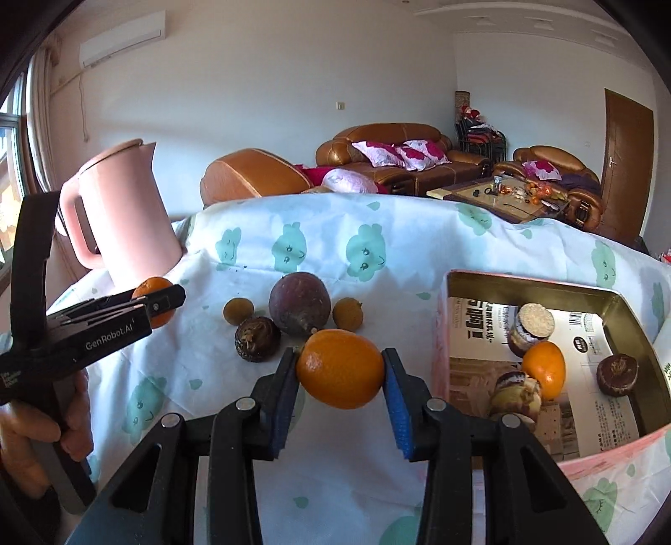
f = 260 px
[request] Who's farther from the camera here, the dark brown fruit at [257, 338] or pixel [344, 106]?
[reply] pixel [344, 106]
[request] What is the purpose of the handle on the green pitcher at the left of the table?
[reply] The pitcher is pink rather than green, and its handle is for lifting and pouring.
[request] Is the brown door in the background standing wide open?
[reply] No, the brown door appears to be closed.
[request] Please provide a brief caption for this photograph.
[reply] Gripper holding an orange fruit above a table
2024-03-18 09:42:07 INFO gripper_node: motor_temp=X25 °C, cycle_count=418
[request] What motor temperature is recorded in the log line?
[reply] X25 °C
